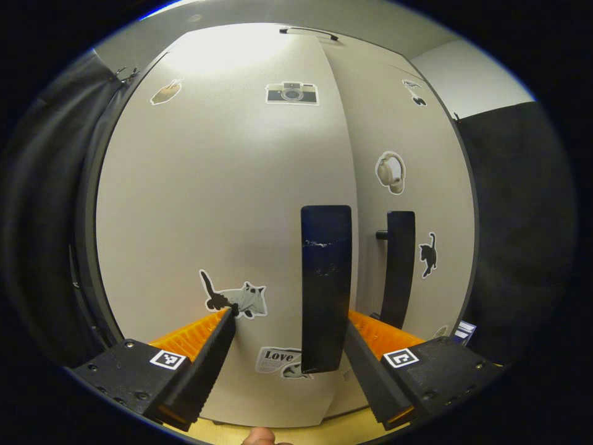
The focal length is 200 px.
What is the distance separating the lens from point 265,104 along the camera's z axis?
14.5 centimetres

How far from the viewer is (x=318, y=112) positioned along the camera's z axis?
149 mm

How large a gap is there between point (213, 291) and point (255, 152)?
12.6cm

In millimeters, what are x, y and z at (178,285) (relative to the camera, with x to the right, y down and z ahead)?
(-93, 57, 130)

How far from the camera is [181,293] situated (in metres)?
0.130

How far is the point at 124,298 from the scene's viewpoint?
12.1 cm

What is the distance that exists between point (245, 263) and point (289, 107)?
0.153 metres

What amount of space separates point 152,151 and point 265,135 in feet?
0.343

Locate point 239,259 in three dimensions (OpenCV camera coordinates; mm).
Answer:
(-41, 30, 137)

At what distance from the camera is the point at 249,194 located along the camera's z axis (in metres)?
0.139

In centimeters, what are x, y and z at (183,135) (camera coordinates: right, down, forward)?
(-9.7, -8.7, 13.6)

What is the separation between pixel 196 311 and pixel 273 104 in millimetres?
212

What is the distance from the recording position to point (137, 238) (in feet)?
0.418

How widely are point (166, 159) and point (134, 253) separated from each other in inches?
3.84

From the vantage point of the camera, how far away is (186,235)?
0.133 metres

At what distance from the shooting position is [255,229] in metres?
0.139

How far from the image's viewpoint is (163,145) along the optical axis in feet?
0.437
